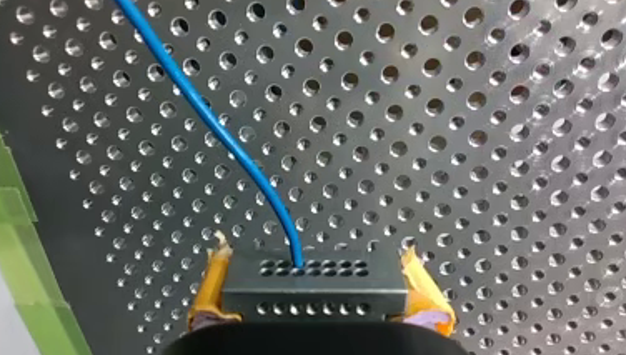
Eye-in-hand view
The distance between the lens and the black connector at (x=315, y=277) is 111mm.
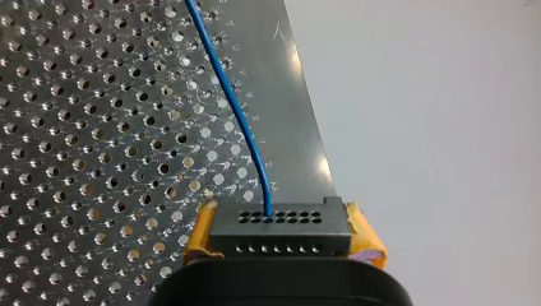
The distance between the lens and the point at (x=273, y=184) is 319mm.
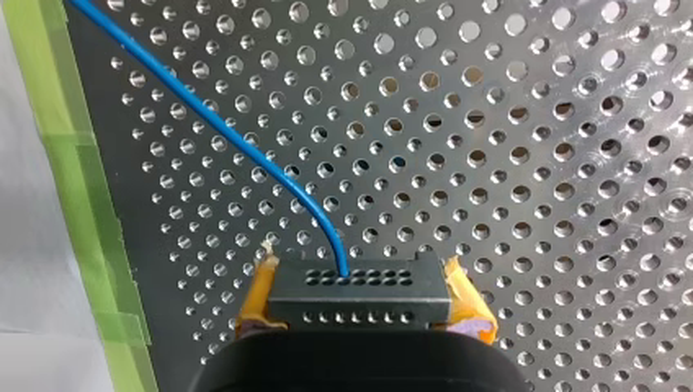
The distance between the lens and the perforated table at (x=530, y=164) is 243mm.
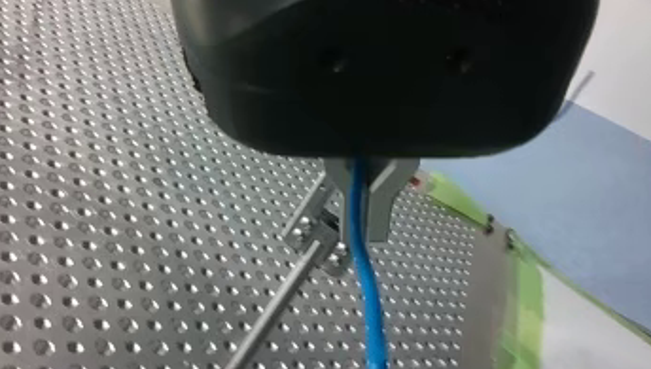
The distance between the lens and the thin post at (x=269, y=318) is 274mm.
